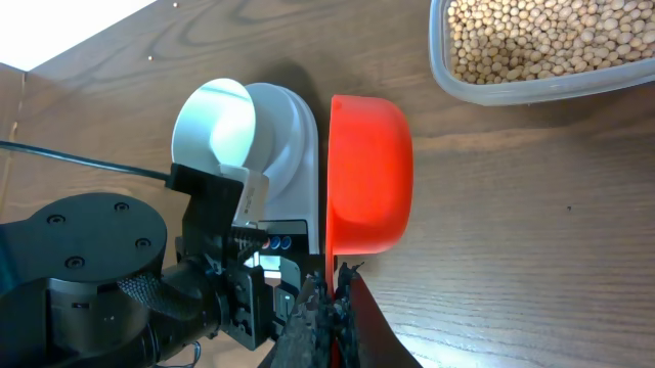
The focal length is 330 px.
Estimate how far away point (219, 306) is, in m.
0.238
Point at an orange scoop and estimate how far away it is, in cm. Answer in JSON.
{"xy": [369, 148], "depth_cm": 9.4}
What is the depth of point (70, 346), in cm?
15.5
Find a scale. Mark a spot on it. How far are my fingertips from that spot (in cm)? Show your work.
Where the fingertips would meet: pixel (323, 304), depth ≈ 9.5 cm
Scale: pixel (253, 118), depth ≈ 31.3 cm
Ahead = object depth − fingertip depth = 31.3 − 9.5 = 21.8 cm
Right of the fingertips ≈ -6.7 cm
Down from the fingertips ≈ -9.6 cm
Distance = √(ahead² + right² + down²) = √(21.8² + (-6.7)² + (-9.6)²) = 24.7 cm
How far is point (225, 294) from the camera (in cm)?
24.2
